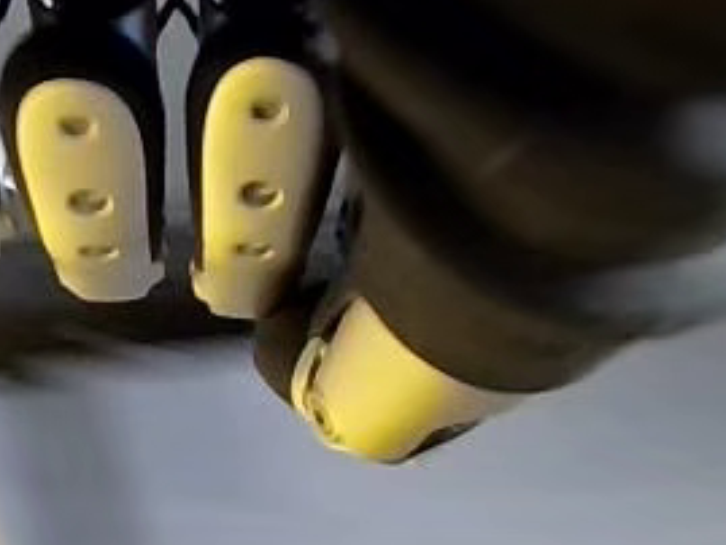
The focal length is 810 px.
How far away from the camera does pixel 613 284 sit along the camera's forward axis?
0.068 m

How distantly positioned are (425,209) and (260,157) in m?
0.037

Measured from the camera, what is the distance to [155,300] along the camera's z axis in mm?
268

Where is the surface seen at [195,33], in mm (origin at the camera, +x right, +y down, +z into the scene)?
(-22, -30, 107)

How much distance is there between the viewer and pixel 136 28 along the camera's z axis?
0.098m

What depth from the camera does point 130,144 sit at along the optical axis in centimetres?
10.2

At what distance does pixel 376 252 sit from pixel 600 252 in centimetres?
2.2

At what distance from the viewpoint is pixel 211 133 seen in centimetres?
9.8

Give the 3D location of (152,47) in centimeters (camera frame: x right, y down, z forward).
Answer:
(-2.6, -2.7, 10.1)

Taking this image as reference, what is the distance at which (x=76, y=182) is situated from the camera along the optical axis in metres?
0.104

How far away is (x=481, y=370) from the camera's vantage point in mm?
84

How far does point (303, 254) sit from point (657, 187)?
6.1cm

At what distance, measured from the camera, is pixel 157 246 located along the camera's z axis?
4.63 inches

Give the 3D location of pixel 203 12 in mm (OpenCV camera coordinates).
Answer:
(-19, -30, 99)

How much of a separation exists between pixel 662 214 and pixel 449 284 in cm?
1.8

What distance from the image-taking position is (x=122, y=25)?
0.097 metres
